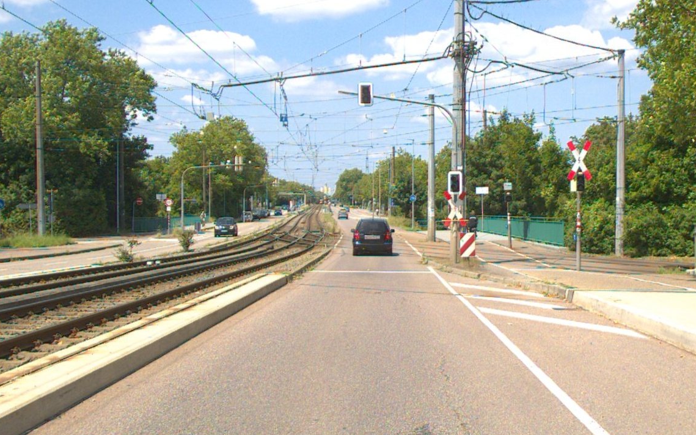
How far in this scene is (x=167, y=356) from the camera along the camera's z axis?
11.6 m

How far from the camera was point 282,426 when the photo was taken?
7564 millimetres

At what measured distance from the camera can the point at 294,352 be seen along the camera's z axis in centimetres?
1195

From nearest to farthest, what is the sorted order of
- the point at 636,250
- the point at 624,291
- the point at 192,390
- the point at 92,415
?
the point at 92,415, the point at 192,390, the point at 624,291, the point at 636,250

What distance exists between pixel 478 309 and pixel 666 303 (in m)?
3.55

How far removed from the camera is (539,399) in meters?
8.72

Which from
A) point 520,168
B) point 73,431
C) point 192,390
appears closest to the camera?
point 73,431

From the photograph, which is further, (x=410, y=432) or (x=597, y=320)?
(x=597, y=320)

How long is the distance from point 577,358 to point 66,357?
223 inches

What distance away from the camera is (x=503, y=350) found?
39.7 feet

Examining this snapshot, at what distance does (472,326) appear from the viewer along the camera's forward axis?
15.0 m

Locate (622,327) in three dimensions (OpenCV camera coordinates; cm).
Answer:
(421, 162, 1493)

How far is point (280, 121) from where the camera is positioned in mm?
43572

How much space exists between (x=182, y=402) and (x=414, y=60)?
31.0 m

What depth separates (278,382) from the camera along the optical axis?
9.66m

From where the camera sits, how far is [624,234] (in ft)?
137

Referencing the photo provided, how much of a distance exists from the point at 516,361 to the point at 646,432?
3.82m

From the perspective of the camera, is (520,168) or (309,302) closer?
(309,302)

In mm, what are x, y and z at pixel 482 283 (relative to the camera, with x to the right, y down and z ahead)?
(3601, 1680, 26292)

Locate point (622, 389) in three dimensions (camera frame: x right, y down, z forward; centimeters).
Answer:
(261, 156, 923)

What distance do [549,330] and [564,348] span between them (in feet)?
6.98

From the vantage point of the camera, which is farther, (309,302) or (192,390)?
(309,302)

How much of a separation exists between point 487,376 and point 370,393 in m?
1.50
